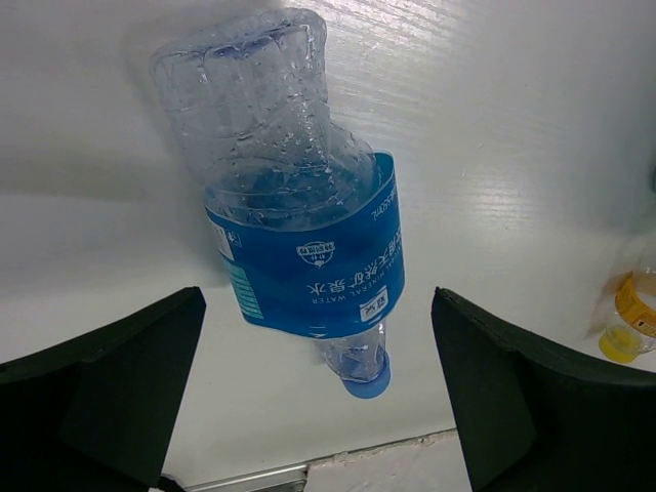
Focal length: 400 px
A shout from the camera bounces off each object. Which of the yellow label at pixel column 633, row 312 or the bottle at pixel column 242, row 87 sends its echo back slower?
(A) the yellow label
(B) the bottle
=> A
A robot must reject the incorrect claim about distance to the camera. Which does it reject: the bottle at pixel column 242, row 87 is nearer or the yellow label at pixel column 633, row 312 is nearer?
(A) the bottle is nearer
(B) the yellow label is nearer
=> B
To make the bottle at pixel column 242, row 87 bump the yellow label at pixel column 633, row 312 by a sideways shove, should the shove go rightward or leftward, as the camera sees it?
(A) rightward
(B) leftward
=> A
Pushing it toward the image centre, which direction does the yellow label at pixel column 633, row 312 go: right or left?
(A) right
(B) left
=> B
